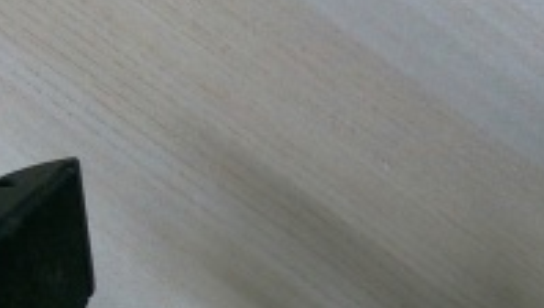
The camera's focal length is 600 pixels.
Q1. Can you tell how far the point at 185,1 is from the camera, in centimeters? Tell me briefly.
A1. 13.4 centimetres.

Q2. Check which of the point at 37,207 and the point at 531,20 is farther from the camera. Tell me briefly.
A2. The point at 531,20, I'd say.

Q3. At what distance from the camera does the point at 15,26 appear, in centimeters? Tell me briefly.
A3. Depth: 13.8 centimetres.

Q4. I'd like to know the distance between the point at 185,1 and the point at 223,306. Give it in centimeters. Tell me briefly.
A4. Roughly 6.7 centimetres in a straight line.

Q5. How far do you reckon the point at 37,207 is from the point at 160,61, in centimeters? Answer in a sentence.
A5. It comes to 6.1 centimetres.

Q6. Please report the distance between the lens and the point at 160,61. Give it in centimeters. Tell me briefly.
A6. Approximately 13.3 centimetres.

